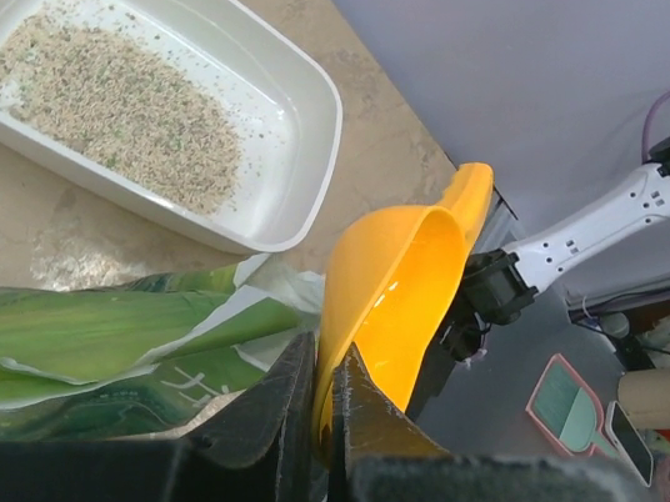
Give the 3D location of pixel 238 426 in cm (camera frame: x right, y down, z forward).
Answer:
(-1.6, 2.9, 7.9)

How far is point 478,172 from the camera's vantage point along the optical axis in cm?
27.8

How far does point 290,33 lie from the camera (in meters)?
0.713

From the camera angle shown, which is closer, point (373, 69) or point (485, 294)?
point (485, 294)

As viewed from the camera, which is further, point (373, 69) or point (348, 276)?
point (373, 69)

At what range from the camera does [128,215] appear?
49.3 cm

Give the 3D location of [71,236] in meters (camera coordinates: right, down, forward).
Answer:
(-0.243, -0.013, 0.457)

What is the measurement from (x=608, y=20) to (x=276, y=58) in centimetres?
43.7

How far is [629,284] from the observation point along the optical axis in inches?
31.98

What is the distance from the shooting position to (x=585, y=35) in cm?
65.6

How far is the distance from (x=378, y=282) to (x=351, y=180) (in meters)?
0.559

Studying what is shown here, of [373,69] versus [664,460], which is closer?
[373,69]

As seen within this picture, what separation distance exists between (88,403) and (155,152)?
291 mm

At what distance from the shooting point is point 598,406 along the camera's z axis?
2.659 feet

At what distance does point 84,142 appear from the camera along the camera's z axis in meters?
0.484

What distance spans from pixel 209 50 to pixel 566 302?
0.736 meters

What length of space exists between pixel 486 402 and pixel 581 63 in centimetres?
50.2

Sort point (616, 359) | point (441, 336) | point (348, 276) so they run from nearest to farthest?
point (348, 276) < point (441, 336) < point (616, 359)

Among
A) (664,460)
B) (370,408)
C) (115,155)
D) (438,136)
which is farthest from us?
(664,460)

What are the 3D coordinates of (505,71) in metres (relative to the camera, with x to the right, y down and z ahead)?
(0.262, -0.275, 0.741)

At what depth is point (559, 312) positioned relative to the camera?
0.866 meters

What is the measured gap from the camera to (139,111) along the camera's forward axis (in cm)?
52.3

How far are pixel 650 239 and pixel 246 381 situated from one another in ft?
2.426
